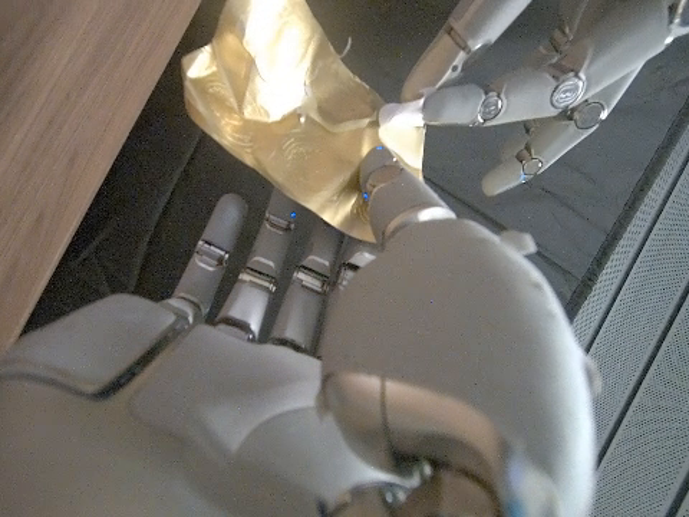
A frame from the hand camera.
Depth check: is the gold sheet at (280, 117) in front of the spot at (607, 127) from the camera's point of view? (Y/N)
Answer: Y
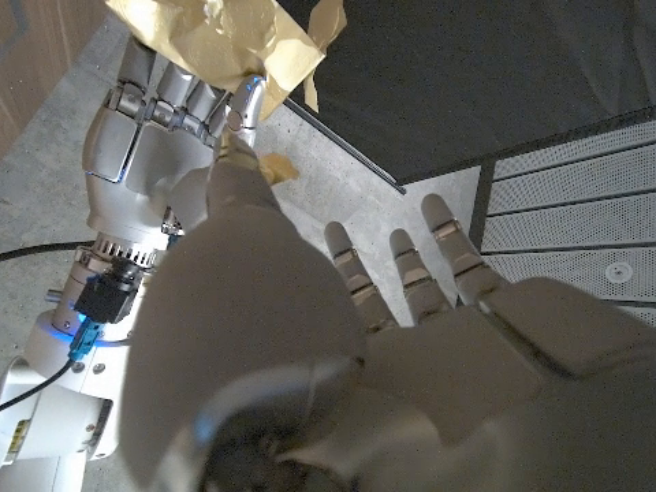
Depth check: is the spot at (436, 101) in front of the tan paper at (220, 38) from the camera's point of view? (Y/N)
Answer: N
